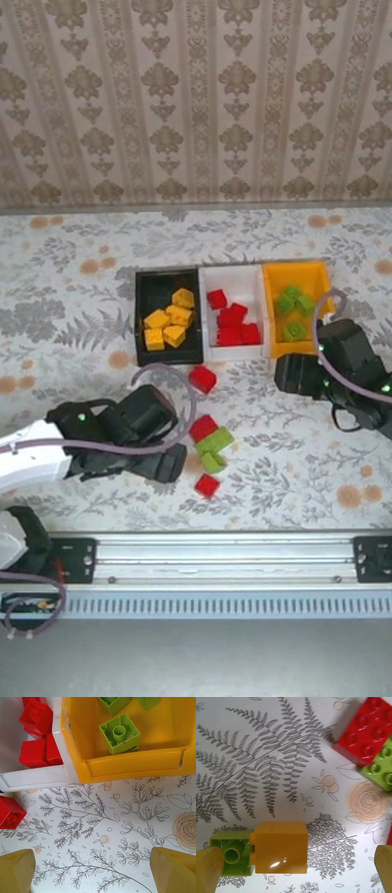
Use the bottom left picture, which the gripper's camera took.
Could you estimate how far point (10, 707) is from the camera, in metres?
About 0.230 m.
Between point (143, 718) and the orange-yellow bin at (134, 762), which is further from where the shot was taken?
Point (143, 718).
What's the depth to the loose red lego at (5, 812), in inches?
About 8.2 in.
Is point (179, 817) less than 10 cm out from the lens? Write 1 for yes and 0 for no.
0
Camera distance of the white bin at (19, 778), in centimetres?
About 20.1 cm.
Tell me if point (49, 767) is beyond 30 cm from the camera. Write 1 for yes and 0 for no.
0
